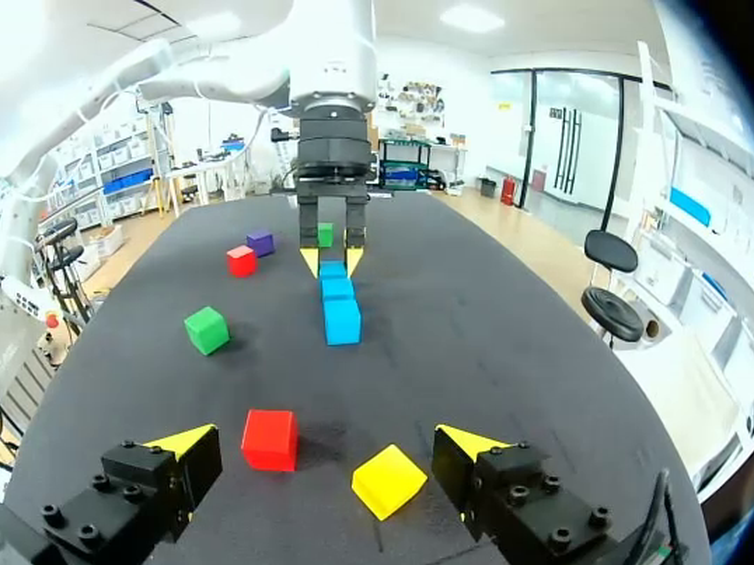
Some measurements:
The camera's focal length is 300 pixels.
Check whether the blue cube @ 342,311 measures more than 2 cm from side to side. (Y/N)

Y

